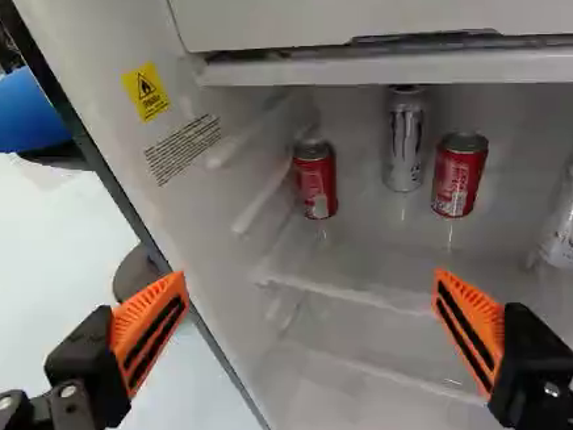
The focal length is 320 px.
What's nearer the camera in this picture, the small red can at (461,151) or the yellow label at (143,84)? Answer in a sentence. When the small red can at (461,151) and the yellow label at (143,84) are compared by distance to the camera, the closer is the yellow label.
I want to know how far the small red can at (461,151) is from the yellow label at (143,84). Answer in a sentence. The real-world distance between the small red can at (461,151) and the yellow label at (143,84) is approximately 33 cm.
